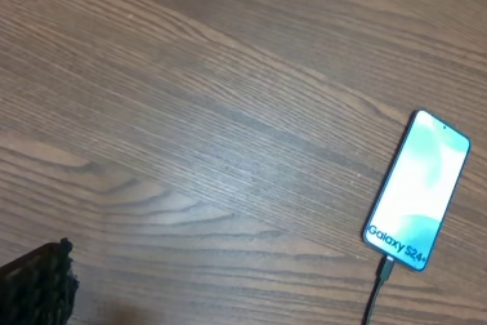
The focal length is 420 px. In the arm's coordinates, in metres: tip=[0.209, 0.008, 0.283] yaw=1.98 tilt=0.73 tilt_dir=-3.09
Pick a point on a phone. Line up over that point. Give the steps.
Phone: at (403, 226)
Where the gripper would land: (173, 224)
Error right in the image ≈ 0.227 m
Error up in the image ≈ -0.002 m
Image right, in the arm's axes = (cos(yaw), sin(yaw)) = (cos(1.98), sin(1.98)) = (-0.398, 0.917)
Image up, in the arm's axes = (-sin(yaw), cos(yaw)) = (-0.917, -0.398)
Move = error right × image right + error up × image up = 0.227 × (-0.398, 0.917) + (-0.002) × (-0.917, -0.398) = (-0.089, 0.209) m
Goal = tip + move = (0.209, 0.008) + (-0.089, 0.209) = (0.120, 0.217) m
Length of the move = √((-0.089)² + 0.209²) = 0.227 m
Lined up to begin with (within 0.02 m)? 0.227 ≥ 0.02, so no
